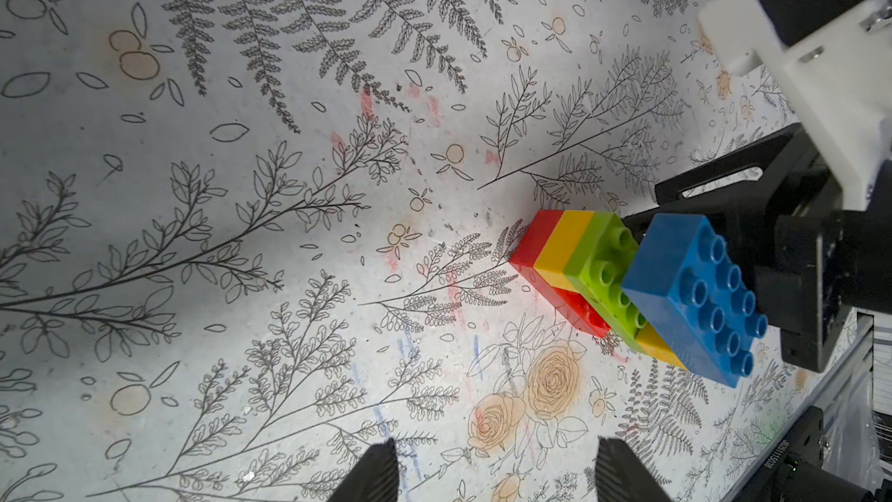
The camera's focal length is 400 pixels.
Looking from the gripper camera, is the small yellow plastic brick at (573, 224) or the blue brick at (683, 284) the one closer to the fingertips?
The blue brick

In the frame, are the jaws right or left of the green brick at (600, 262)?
Left

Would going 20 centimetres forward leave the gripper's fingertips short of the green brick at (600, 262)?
No

